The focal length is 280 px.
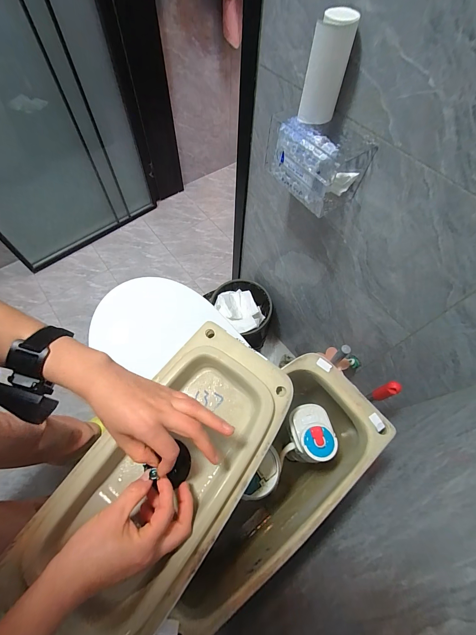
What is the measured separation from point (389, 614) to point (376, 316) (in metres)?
0.55

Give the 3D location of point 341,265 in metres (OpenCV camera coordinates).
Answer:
(0.258, -0.132, 0.703)

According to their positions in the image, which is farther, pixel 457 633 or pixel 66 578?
pixel 66 578

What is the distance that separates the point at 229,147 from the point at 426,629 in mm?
2024

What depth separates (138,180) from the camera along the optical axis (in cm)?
155.5

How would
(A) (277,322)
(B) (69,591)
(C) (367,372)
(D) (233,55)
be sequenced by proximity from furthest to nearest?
1. (D) (233,55)
2. (A) (277,322)
3. (C) (367,372)
4. (B) (69,591)

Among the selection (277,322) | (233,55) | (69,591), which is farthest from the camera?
(233,55)

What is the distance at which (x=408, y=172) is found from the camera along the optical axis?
0.46m

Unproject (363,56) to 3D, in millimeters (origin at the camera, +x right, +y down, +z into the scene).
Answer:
(196, -408, 435)

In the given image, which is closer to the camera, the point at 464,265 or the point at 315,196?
the point at 464,265

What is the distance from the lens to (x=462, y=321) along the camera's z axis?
0.52 metres

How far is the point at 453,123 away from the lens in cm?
38.5

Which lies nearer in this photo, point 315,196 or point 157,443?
point 157,443

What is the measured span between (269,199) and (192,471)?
2.313ft

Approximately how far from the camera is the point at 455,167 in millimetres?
406

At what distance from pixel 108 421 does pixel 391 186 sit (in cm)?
57.0

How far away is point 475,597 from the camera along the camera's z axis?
226 mm

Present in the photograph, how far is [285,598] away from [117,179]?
1756 mm

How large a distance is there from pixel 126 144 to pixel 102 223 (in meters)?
0.45

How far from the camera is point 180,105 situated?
1.43 meters

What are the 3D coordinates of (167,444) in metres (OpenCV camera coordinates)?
(-0.074, 0.132, 0.293)

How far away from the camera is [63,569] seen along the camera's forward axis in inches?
9.89

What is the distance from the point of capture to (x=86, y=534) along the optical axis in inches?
10.61
